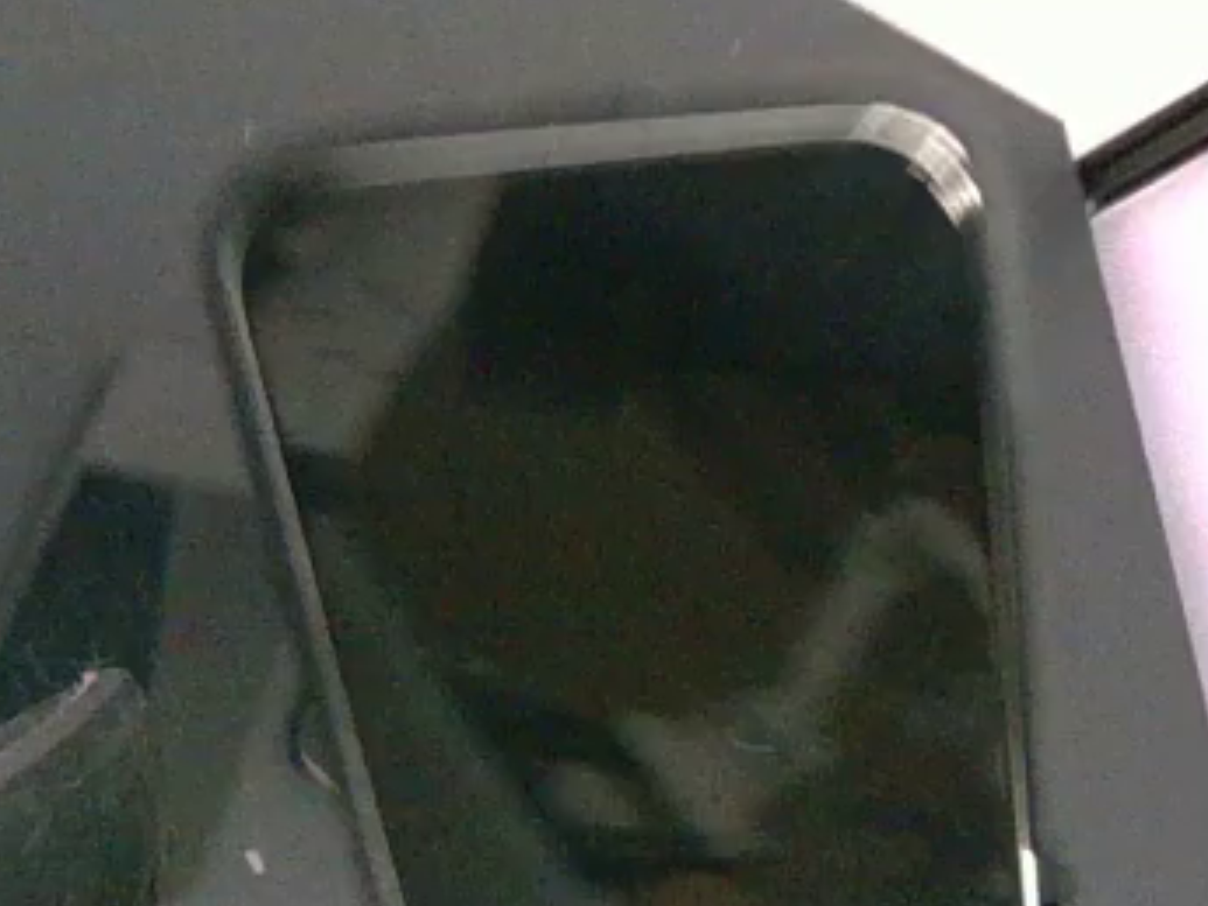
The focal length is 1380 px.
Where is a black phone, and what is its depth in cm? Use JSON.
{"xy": [625, 404], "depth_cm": 13.1}
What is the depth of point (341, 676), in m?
0.148
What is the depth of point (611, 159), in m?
0.121
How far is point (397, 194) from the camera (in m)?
0.125
